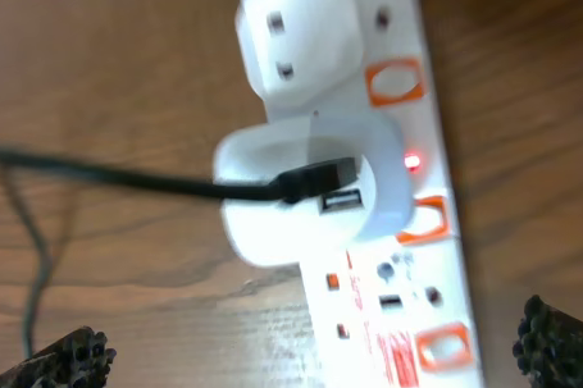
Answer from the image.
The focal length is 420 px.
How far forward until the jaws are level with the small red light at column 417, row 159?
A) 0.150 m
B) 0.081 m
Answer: B
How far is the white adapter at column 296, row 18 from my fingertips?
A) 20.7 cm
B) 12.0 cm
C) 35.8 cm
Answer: B
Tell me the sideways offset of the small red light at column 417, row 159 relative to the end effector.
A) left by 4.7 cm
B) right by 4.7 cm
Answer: B
